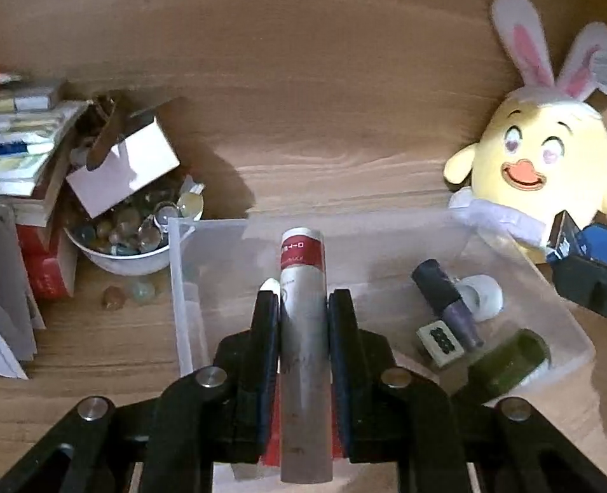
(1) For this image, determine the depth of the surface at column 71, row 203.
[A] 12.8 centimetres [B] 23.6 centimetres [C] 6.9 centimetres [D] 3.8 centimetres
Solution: B
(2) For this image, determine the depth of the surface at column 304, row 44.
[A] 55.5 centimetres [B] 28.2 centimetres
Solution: B
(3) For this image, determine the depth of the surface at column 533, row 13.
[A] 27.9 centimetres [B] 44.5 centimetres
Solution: A
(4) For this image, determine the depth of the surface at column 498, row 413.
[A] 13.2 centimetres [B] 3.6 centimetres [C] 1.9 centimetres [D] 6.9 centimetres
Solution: D
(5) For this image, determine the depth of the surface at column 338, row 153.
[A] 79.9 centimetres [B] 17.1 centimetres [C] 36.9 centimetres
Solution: C
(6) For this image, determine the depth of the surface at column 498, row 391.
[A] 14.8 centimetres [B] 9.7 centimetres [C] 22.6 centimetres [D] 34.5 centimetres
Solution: C
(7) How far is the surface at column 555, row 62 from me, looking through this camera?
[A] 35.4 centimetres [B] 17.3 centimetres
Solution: A
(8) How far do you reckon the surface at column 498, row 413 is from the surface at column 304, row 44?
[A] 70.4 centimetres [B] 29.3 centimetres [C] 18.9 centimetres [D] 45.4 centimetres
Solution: B
